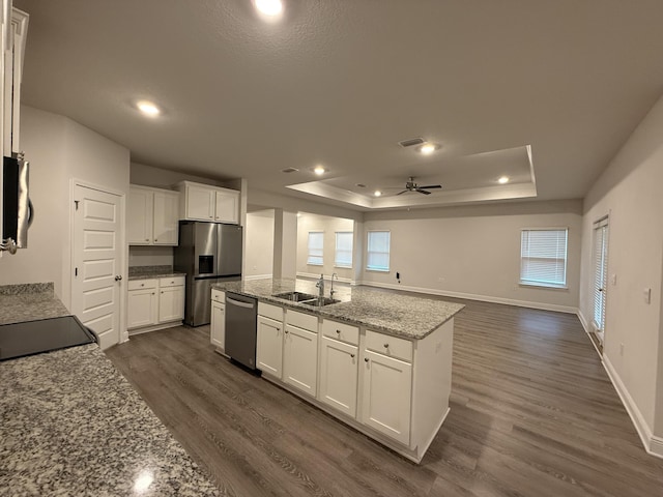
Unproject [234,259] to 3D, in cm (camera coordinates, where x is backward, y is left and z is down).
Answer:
(-523, 172, 19)

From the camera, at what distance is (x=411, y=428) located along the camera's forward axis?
194cm

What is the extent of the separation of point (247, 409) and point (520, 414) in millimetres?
2394

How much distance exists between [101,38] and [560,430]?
430cm

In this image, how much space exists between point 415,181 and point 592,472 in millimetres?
5315

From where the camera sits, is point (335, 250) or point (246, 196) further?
point (335, 250)

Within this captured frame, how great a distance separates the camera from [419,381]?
1.94 m

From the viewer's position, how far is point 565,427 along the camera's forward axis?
243cm

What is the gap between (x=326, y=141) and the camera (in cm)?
341

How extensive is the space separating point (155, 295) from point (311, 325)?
316cm

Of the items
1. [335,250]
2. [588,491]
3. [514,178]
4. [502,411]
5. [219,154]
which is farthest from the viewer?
[335,250]

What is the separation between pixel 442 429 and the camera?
2.37 m

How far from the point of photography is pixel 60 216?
299cm

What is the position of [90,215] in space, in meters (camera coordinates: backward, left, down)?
(-3.36, 2.75, -0.37)

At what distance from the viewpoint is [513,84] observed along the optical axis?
83.4 inches

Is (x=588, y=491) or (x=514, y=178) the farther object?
(x=514, y=178)

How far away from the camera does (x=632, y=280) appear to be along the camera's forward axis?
2703 millimetres

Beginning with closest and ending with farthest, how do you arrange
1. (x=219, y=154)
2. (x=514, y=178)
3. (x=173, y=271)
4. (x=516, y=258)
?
1. (x=219, y=154)
2. (x=173, y=271)
3. (x=514, y=178)
4. (x=516, y=258)

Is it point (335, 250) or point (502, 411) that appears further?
point (335, 250)

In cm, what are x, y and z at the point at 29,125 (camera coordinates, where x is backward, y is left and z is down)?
(-275, 281, -114)

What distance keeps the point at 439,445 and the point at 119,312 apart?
4076mm

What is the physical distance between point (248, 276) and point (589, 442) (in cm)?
880

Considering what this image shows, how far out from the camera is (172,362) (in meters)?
3.40
